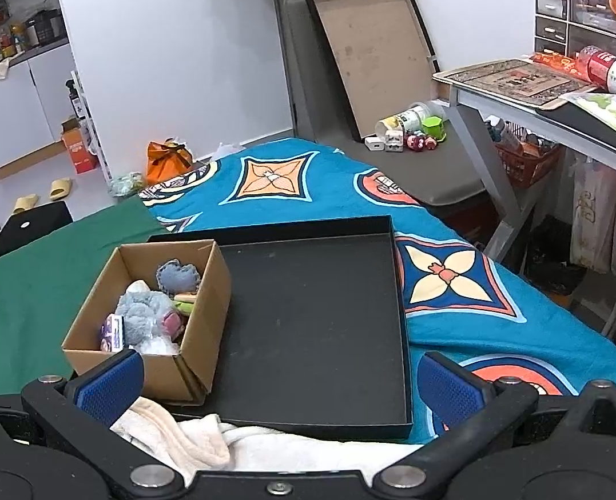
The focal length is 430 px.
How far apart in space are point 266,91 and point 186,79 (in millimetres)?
392

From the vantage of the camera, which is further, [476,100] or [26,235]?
[26,235]

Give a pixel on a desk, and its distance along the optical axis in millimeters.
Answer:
(611, 131), 401 millimeters

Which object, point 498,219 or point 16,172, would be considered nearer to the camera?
point 498,219

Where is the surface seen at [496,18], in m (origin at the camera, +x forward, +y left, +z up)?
(0.862, -0.473, 0.566)

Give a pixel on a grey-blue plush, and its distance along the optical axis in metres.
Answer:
(144, 310), 0.489 metres

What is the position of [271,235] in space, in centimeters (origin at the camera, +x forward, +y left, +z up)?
(67.9, 5.8, 2.4)

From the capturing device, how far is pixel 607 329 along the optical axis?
0.74 m

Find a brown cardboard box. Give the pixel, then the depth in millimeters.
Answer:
(205, 331), 458 millimeters

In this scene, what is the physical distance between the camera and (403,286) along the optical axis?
0.57 metres

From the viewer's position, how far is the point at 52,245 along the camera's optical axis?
788 millimetres

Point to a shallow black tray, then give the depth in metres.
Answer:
(313, 320), 0.546 metres

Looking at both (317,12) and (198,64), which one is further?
(198,64)

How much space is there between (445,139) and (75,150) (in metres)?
1.99

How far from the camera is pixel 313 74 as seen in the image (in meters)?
1.00

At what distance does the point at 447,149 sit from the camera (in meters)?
0.96

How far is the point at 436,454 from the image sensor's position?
0.06 m

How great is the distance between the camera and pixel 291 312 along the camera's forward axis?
56.2 centimetres

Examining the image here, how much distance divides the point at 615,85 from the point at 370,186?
476 millimetres

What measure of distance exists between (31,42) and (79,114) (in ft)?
4.12

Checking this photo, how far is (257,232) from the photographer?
0.68 m
